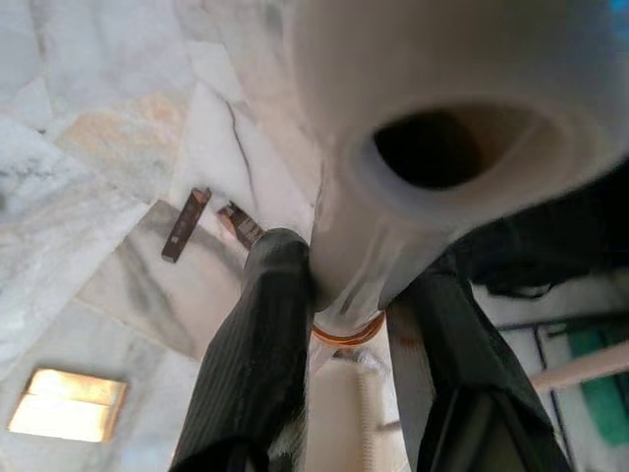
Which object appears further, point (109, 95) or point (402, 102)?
point (109, 95)

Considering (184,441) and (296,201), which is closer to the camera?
(184,441)

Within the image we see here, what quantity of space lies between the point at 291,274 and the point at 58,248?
742 mm

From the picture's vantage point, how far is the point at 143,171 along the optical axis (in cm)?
78.8

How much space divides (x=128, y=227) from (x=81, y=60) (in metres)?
0.37

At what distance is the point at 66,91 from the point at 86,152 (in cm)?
13.8

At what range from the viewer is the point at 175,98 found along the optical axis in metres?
0.87

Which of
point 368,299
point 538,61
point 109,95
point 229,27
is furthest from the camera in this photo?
point 229,27

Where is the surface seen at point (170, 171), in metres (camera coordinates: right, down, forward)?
(-0.299, -0.129, 0.812)

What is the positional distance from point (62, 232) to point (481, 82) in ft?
2.56

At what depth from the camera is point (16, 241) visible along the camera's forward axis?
64.9cm

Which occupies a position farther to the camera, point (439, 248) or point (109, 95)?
point (109, 95)

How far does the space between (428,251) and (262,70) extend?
3.484 feet

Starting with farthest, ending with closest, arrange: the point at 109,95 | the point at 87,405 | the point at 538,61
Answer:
the point at 109,95, the point at 87,405, the point at 538,61

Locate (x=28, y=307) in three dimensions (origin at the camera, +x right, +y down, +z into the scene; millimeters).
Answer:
(-454, 114, 626)

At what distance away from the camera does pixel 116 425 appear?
62.2cm

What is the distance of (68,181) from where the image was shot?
2.357 ft

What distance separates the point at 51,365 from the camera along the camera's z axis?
0.61 m

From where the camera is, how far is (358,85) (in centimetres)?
6.1

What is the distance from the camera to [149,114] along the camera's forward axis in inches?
32.89

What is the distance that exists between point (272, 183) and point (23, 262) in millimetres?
490

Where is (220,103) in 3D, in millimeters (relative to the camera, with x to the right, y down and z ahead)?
(-224, -304, 924)

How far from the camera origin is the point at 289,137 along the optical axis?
0.99m
